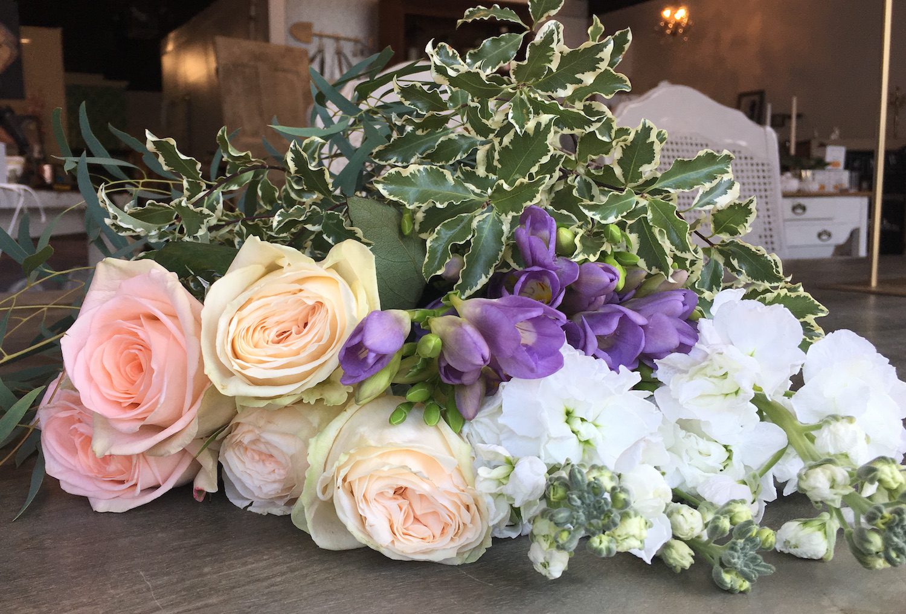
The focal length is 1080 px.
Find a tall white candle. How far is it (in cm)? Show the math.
Pixel: (793, 128)
Edge pixels: (792, 155), (793, 96)
Span in the image = √((793 − 792)² + (155 − 96)²) = 59 px
Actual span ≈ 22.1 cm
Distance from the camera = focal length × actual span ÷ span in the image = 1080 × 22.1 ÷ 59 = 404.5 cm
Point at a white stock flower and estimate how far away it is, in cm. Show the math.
Pixel: (571, 416)
Edge pixels: (467, 423), (659, 416)
Span in the image = √((659 − 467)² + (423 − 416)²) = 192 px
Actual span ≈ 7.7 cm
Distance from the camera = focal length × actual span ÷ span in the image = 1080 × 7.7 ÷ 192 = 43.3 cm
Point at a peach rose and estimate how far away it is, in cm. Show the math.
Pixel: (392, 489)
Edge pixels: (309, 458), (488, 527)
Span in the image = √((488 − 309)² + (527 − 458)²) = 192 px
Actual span ≈ 7.8 cm
Distance from the camera = focal length × actual span ÷ span in the image = 1080 × 7.8 ÷ 192 = 43.9 cm
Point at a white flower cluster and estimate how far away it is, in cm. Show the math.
Pixel: (725, 400)
Edge pixels: (706, 500), (750, 300)
Span in the image = √((750 − 706)² + (500 − 300)²) = 205 px
Actual span ≈ 8.6 cm
Distance from the camera = focal length × actual span ÷ span in the image = 1080 × 8.6 ÷ 205 = 45.3 cm
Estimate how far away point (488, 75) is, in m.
0.524
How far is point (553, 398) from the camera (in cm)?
43.5
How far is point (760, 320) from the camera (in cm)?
45.8
